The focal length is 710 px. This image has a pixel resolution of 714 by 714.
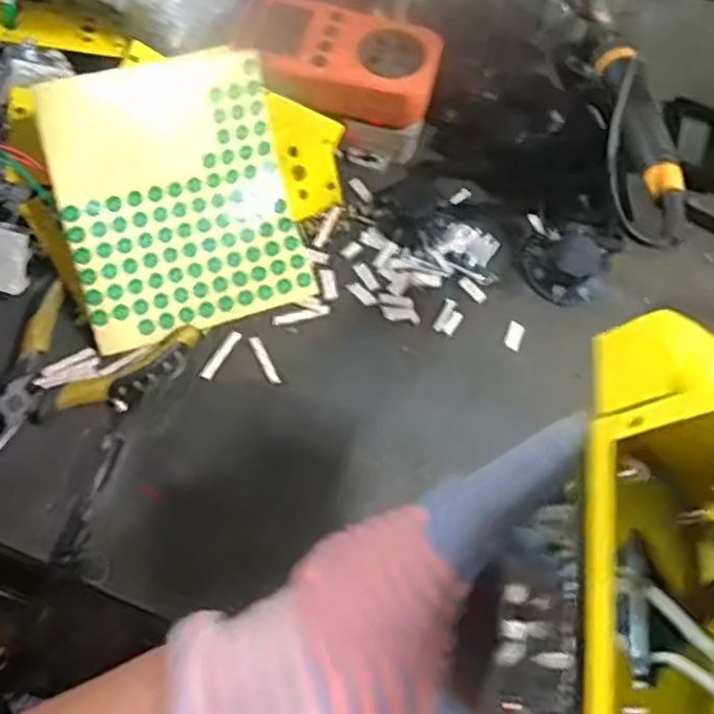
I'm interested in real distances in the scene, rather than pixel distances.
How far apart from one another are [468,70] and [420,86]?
0.067m

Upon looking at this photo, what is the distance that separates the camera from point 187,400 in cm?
39.2

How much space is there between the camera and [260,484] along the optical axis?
0.382 meters

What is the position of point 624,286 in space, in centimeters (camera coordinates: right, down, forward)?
(16.1, -4.7, 45.7)

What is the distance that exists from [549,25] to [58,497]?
458 mm

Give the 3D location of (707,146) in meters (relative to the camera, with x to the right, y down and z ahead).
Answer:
(0.238, -0.148, 0.505)

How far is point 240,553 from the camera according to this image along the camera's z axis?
0.375m

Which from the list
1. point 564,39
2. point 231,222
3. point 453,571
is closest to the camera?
point 453,571

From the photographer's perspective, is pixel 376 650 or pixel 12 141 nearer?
pixel 376 650

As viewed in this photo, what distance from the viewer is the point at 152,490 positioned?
0.375 meters

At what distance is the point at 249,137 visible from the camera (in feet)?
1.326

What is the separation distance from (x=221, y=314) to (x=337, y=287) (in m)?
0.072

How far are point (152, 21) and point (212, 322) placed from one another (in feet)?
0.666

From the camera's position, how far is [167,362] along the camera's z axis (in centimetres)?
39.3

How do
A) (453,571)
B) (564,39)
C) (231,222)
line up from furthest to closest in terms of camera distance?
(564,39)
(231,222)
(453,571)

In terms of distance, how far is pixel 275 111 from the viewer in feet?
1.335

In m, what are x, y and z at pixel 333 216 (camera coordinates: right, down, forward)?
(-0.017, -0.090, 0.442)

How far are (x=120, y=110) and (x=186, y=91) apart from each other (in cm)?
4.0

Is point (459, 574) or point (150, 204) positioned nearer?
point (459, 574)

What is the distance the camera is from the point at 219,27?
0.475m

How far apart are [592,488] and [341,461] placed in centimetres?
18.7

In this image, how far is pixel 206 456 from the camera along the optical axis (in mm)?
382

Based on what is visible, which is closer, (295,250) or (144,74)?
(144,74)
